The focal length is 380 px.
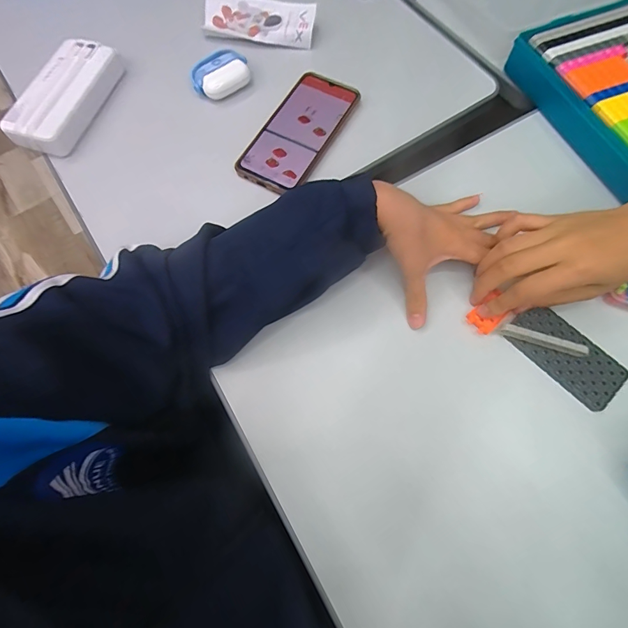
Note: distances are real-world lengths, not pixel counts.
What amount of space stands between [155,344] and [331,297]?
160 millimetres

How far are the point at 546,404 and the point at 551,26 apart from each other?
0.429 metres

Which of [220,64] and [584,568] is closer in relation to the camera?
[584,568]

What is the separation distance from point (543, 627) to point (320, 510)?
178 mm

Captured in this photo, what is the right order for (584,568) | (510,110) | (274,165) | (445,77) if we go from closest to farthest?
(584,568)
(274,165)
(510,110)
(445,77)

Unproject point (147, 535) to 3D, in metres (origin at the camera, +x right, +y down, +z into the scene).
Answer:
(-0.101, 0.134, 0.228)

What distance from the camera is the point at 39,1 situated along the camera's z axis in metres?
0.587

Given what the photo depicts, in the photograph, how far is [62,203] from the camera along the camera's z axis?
44.22 inches

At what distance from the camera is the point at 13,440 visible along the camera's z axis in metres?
0.195

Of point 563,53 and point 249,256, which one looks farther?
point 563,53

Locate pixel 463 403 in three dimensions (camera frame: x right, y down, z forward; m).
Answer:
(0.133, 0.079, 0.334)

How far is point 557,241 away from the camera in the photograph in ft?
0.988

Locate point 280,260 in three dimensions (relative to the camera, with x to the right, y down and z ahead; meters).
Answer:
(-0.027, -0.043, 0.301)

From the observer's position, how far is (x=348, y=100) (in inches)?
16.94

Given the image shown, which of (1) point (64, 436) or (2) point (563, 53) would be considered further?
(2) point (563, 53)

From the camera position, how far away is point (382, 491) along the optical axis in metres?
0.320

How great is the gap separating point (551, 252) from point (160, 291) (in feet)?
1.032

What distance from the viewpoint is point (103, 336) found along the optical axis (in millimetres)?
262

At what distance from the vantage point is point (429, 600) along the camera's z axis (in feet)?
0.944

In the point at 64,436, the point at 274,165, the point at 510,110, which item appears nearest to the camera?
the point at 64,436

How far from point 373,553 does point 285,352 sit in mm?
180

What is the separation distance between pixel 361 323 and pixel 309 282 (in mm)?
71

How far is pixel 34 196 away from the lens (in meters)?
1.113
